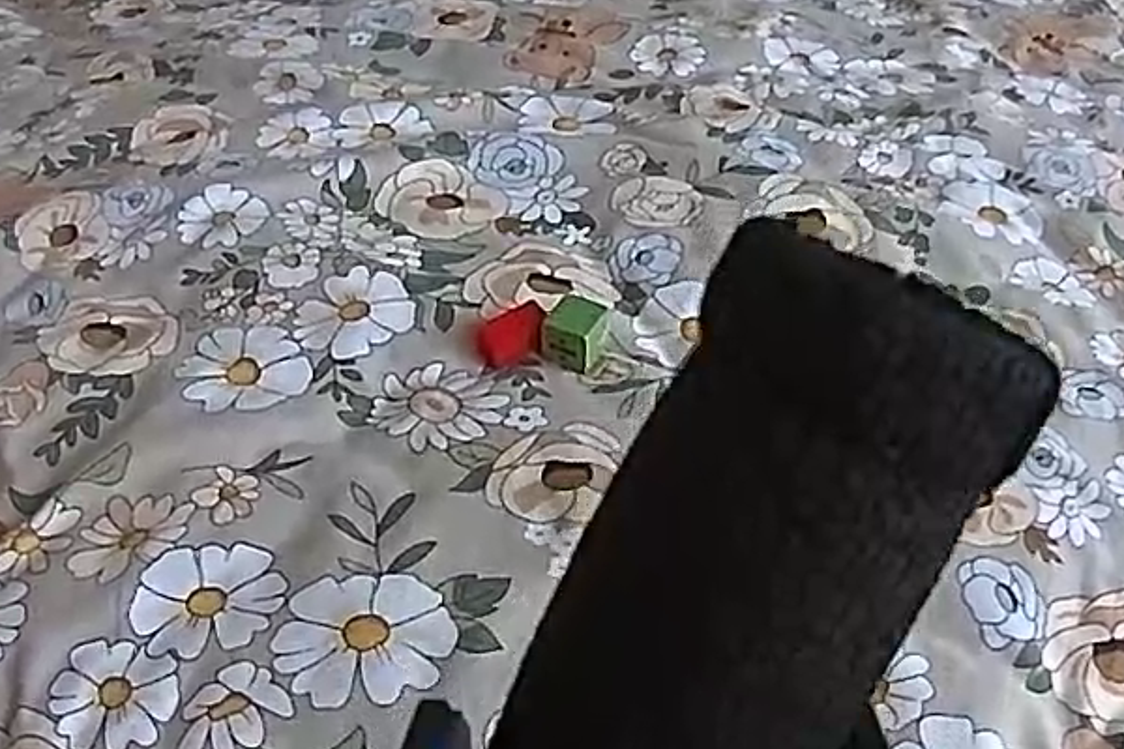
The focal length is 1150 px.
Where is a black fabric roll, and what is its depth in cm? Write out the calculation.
Location: (791, 500)
Edges: (570, 564), (851, 729)
Apparent size = √((851 − 570)² + (729 − 564)²) = 326 px
Physical size ≈ 3.0 cm
Distance = focal length × physical size ÷ apparent size = 1150 × 3.0 ÷ 326 = 10.6 cm
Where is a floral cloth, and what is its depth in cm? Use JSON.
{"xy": [92, 484], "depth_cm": 56.3}
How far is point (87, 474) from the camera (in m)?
0.57
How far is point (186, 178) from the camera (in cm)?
77.8
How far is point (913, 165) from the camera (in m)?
0.86
